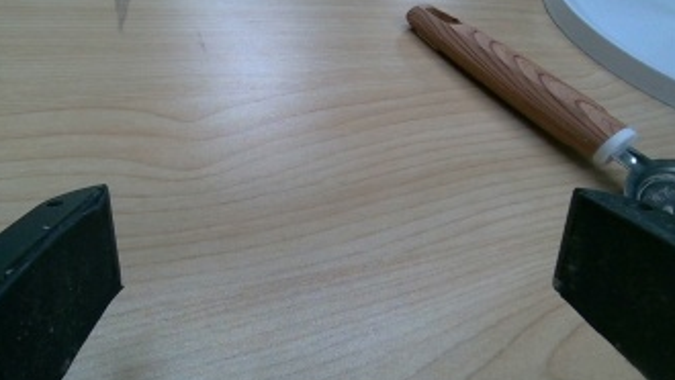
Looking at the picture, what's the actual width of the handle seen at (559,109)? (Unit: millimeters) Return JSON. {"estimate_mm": 18}
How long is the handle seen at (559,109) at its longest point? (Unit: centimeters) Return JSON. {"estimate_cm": 12.1}
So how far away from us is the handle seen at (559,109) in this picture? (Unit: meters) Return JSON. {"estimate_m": 0.182}
